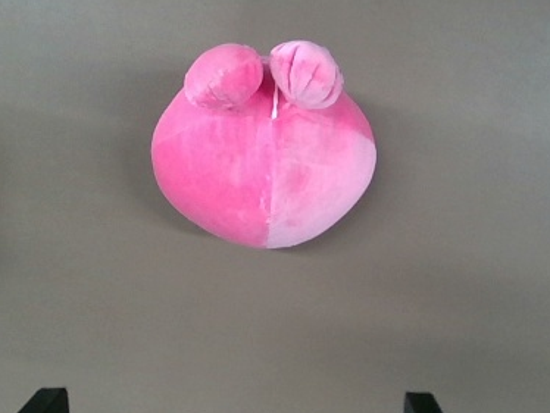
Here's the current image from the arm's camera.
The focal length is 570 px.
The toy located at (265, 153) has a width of 18.4 cm.
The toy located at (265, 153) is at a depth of 42.3 cm.
